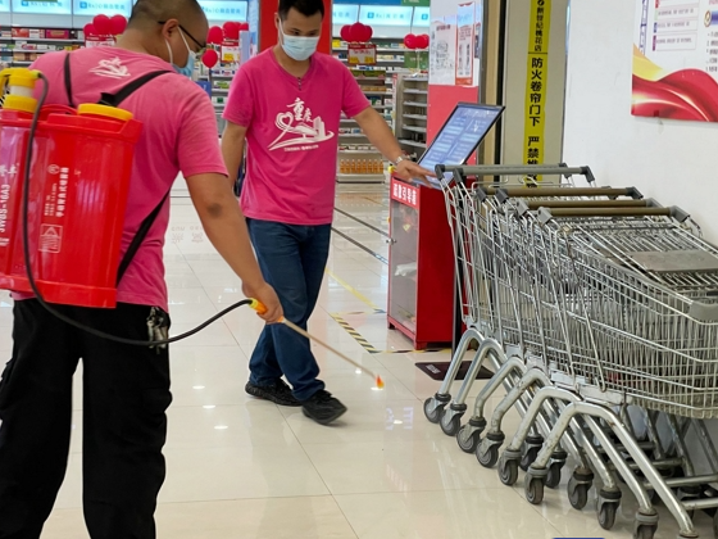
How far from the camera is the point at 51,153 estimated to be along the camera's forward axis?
2.30 metres

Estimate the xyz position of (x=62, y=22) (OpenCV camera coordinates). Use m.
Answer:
(-6.51, -5.41, 22.24)

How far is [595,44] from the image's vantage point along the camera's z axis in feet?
13.9

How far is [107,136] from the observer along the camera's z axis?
2271 millimetres

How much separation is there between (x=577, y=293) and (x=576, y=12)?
167 cm

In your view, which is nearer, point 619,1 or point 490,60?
point 619,1

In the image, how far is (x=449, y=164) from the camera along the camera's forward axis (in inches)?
175

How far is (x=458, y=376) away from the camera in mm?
5101

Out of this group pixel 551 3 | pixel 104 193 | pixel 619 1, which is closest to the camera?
pixel 104 193

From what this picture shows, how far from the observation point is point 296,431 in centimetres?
417

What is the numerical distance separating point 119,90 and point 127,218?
31cm

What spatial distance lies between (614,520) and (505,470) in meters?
0.46

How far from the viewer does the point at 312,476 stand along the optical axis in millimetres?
3666

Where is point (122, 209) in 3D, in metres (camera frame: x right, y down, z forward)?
(-0.54, -0.14, 2.33)

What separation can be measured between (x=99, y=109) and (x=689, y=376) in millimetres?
1771

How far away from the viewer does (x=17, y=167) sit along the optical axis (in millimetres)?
2325

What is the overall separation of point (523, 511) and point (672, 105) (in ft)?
4.98

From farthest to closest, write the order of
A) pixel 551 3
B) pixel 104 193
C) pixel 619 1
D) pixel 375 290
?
pixel 375 290
pixel 551 3
pixel 619 1
pixel 104 193

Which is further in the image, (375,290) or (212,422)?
(375,290)

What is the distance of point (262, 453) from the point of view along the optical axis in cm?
390

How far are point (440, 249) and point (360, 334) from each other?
2.77 feet

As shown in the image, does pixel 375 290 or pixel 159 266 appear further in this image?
pixel 375 290

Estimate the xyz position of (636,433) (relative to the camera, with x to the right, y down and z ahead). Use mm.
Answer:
(1087, 640, 3956)
